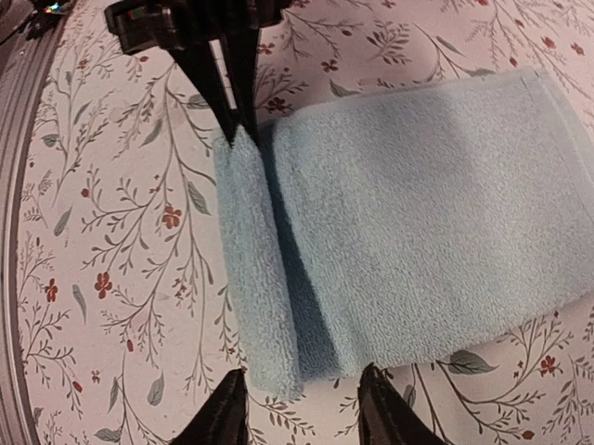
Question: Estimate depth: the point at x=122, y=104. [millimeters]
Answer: ~232 millimeters.

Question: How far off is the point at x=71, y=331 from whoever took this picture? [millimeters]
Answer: ~189 millimeters.

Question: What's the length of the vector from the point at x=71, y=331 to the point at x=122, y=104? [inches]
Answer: ~7.5 inches.

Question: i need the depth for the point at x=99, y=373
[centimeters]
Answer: ~17.8 centimeters.

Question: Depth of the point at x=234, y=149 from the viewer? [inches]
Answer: ~6.9 inches.

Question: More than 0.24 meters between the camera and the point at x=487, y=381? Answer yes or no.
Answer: No.

